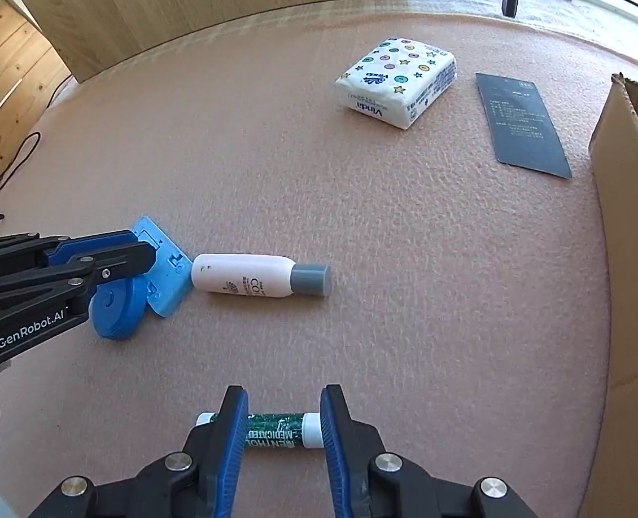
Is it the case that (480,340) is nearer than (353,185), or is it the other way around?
(480,340)

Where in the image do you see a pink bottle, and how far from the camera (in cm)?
(249, 280), 16.7 cm

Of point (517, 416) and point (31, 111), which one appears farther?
point (31, 111)

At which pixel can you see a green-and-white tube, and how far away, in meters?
(277, 430), 0.134 meters

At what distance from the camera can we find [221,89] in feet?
0.946

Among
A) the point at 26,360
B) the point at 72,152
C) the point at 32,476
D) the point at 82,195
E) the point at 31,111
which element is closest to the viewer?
the point at 32,476

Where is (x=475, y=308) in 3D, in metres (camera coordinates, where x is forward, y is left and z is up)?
(0.153, -0.075, -0.022)

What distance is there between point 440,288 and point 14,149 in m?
0.698

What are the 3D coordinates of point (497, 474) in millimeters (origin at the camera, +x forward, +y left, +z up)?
(116, -82, -90)

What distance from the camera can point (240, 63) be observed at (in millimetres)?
305

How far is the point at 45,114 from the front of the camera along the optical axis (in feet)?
1.533

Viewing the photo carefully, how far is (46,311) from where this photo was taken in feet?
0.343

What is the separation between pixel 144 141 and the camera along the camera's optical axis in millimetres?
285

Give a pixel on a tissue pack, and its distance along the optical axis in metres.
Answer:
(397,82), 0.194 metres

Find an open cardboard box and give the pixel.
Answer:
(633, 310)

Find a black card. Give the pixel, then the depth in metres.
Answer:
(523, 125), 0.194 metres

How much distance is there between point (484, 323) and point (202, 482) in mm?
135

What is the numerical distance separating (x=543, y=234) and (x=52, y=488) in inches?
14.05

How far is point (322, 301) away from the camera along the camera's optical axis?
0.172 m

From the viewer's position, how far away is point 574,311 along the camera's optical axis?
139mm

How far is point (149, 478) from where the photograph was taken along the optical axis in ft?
0.203

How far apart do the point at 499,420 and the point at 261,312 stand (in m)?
0.129
